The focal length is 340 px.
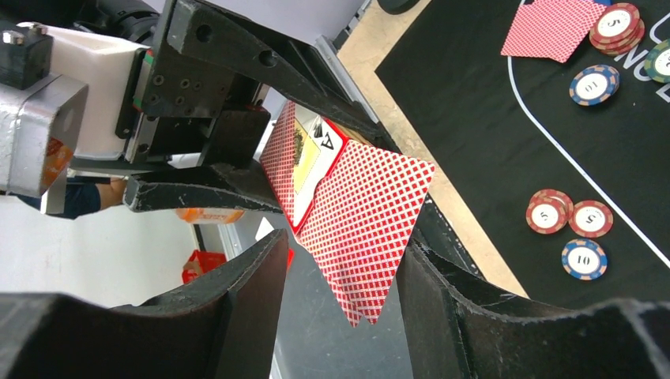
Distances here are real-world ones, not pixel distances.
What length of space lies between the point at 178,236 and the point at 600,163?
9.238 feet

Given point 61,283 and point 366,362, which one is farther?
point 61,283

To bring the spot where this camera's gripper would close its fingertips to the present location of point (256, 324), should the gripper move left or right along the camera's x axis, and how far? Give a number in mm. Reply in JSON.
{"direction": "left", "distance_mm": 22}

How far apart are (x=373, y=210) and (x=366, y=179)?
1.6 cm

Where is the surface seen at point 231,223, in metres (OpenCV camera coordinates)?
(-0.291, 0.079, 0.911)

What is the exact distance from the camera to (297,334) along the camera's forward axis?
69.7cm

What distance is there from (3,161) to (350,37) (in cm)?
61.7

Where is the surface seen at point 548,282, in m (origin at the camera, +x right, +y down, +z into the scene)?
(0.238, 0.101, 0.390)

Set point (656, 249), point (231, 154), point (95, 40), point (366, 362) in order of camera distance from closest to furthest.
1. point (95, 40)
2. point (231, 154)
3. point (656, 249)
4. point (366, 362)

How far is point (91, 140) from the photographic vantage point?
6.70 inches

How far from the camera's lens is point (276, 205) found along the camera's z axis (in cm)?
22.3

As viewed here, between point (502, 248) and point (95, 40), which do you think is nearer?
point (95, 40)

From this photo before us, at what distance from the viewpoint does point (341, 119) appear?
0.197 metres

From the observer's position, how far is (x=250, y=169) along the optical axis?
9.68 inches

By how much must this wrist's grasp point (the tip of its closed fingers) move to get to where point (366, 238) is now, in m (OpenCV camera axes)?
(0.013, -0.006, 0.009)

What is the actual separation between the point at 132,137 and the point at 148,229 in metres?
2.764

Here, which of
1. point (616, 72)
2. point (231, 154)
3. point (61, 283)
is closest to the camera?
point (231, 154)

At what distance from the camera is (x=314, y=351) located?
65.9cm

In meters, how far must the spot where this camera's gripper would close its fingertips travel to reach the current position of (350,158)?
0.051

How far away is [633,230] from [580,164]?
83mm

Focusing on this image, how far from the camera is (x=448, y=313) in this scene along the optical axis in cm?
7.3

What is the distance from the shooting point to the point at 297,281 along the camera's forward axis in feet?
2.322

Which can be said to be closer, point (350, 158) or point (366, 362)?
point (350, 158)

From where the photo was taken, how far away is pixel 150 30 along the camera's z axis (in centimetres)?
20.4

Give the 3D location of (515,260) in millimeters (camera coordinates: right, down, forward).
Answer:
(213, 82, 417)

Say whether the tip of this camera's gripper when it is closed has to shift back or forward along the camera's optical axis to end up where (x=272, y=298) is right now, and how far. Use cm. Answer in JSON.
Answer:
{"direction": "back", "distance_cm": 2.8}

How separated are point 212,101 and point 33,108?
88 millimetres
